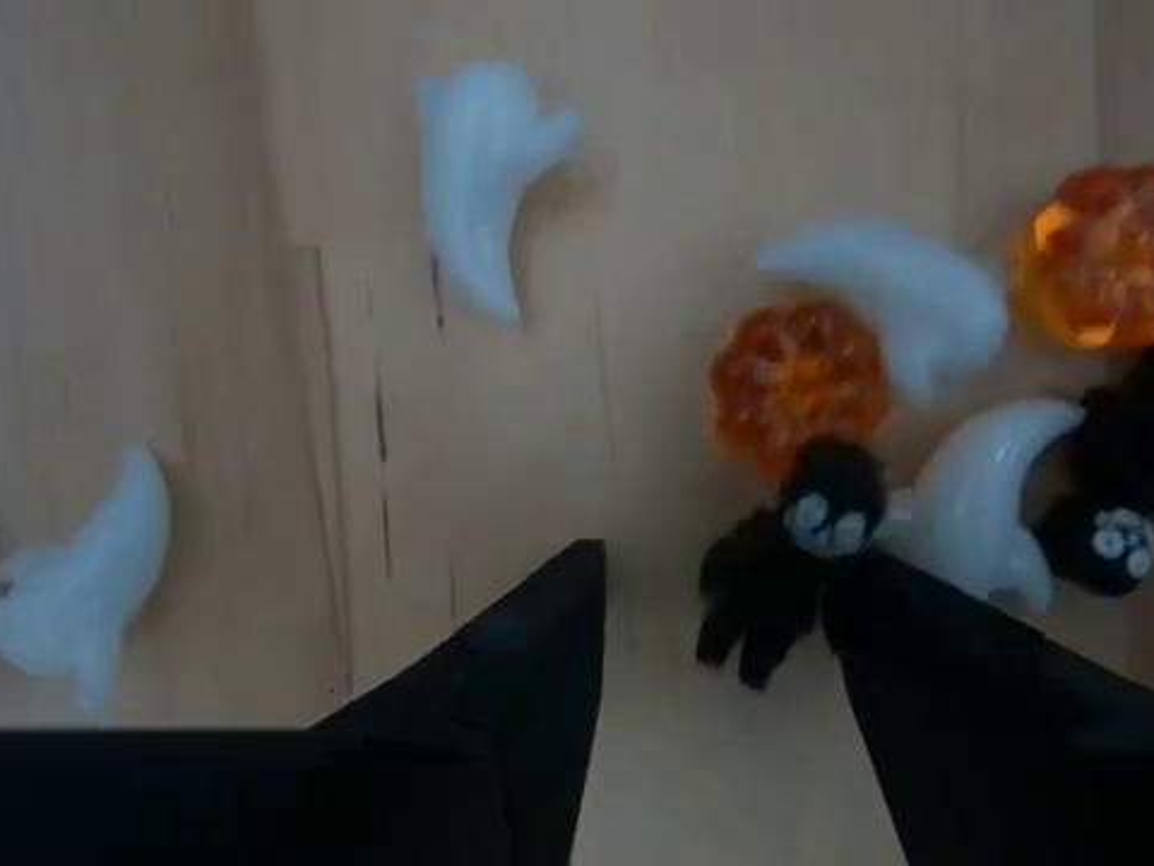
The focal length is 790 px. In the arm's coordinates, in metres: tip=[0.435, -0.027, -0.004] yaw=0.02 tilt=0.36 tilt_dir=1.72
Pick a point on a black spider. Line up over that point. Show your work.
Black spider: pixel (792, 554)
Where the gripper would land: (720, 568)
Gap right in the image ≈ 0.008 m
Gap up in the image ≈ 0.004 m
Image right, in the arm's axes = (cos(yaw), sin(yaw)) = (cos(0.02), sin(0.02)) = (1.000, 0.020)
Image up, in the arm's axes = (-sin(yaw), cos(yaw)) = (-0.020, 1.000)
Move = gap right × image right + gap up × image up = 0.008 × (1.000, 0.020) + 0.004 × (-0.020, 1.000) = (0.008, 0.004) m
Target = tip + move = (0.435, -0.027) + (0.008, 0.004) = (0.443, -0.023) m
Length of the move = √(0.008² + 0.004²) = 0.009 m
Lined up to begin with (within 0.02 m)? 0.009 < 0.02, so yes
